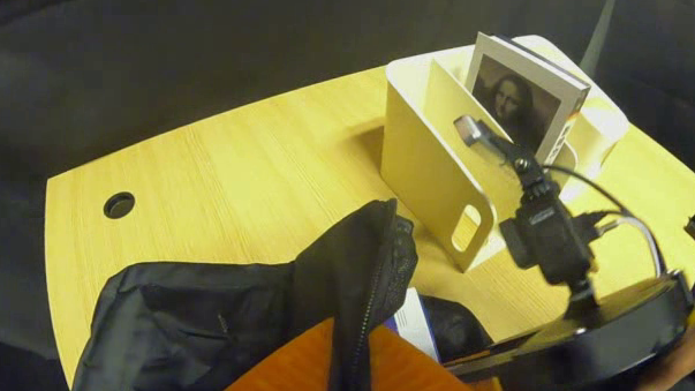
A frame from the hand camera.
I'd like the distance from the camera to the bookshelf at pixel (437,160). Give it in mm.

about 421 mm

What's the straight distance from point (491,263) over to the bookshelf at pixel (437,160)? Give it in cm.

about 18.8 cm

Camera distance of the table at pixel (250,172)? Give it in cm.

about 57.5 cm

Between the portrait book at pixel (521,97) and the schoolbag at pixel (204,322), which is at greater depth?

the portrait book

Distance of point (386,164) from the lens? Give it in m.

about 0.552 m

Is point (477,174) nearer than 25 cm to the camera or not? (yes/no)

no

